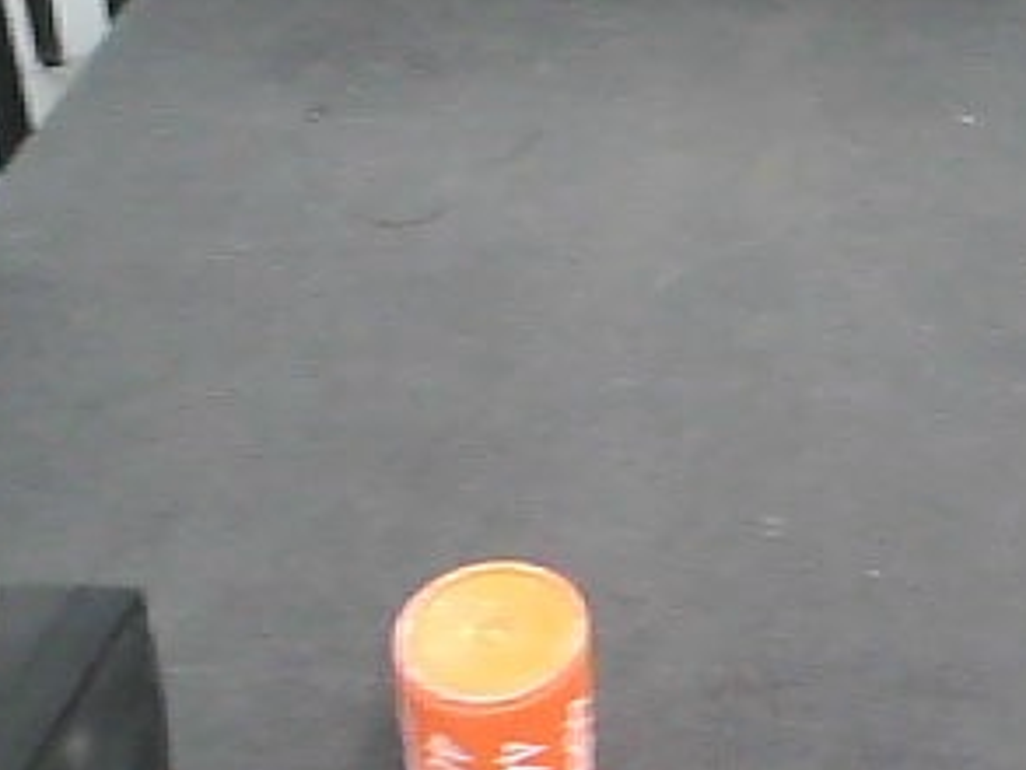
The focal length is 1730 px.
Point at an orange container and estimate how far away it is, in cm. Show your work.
Location: (495, 638)
Edges: (403, 739), (589, 731)
Size in pixels = √((589 - 403)² + (739 - 731)²) = 186 px
Actual size ≈ 4.4 cm
Distance = focal length × actual size / size in pixels = 1730 × 4.4 / 186 = 40.9 cm
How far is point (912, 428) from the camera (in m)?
0.603
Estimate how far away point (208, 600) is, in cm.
52.9
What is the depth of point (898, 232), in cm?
70.4
